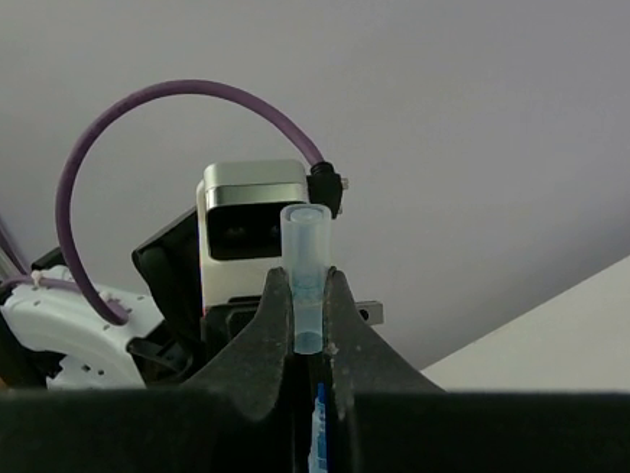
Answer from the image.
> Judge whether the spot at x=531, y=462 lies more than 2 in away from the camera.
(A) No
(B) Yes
(A) No
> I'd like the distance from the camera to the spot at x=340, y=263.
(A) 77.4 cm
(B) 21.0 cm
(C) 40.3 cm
(A) 77.4 cm
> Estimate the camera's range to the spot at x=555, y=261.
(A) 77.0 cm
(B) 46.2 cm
(A) 77.0 cm
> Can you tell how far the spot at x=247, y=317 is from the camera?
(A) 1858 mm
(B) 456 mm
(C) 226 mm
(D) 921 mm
(C) 226 mm
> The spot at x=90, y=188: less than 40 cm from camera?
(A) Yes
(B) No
(B) No
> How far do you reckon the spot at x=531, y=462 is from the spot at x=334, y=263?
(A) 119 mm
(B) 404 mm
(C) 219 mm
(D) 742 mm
(D) 742 mm
